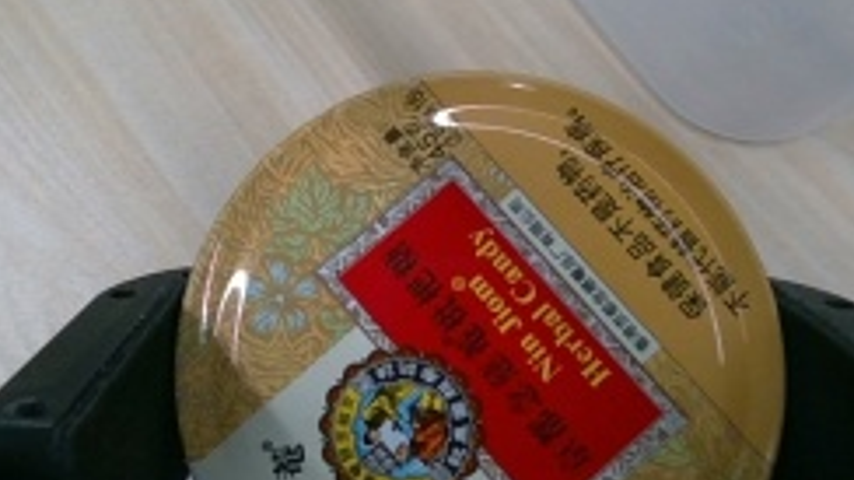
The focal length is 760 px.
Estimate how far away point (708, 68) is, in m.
0.172
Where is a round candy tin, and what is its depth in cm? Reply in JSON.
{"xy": [481, 369], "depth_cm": 8.1}
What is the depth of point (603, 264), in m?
0.081
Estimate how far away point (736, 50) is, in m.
0.173
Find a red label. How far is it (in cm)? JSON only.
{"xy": [446, 285], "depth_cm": 8.1}
